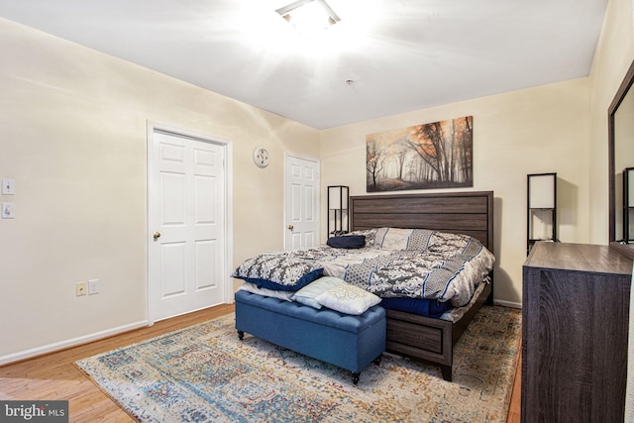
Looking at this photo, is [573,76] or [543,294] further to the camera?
[573,76]

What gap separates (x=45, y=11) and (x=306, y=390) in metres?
3.07

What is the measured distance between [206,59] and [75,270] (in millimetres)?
2113

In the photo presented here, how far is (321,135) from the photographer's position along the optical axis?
516cm

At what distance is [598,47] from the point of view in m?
2.52

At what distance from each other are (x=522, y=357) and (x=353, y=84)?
2.93m

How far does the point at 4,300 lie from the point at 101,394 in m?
1.12

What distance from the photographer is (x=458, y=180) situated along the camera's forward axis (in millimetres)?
3867

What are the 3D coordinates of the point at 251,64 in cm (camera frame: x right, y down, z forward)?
(-61, -135, 287)

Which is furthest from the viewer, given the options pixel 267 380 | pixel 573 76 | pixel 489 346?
pixel 573 76

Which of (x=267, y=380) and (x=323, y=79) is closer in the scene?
(x=267, y=380)

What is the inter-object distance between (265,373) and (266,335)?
13.9 inches

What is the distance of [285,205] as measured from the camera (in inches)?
177

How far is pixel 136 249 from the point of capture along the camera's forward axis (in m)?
2.93

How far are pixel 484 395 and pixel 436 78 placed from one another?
2.80m

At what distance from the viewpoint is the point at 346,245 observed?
3.74 metres

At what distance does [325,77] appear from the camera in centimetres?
316

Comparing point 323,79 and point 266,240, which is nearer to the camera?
point 323,79

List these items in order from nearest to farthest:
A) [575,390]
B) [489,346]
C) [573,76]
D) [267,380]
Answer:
[575,390]
[267,380]
[489,346]
[573,76]

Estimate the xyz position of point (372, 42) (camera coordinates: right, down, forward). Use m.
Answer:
(0.45, -1.35, 2.48)

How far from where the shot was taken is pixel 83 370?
2.15 meters

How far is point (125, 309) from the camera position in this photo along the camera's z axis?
286cm

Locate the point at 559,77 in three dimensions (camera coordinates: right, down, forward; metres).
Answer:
(2.47, -1.36, 3.17)
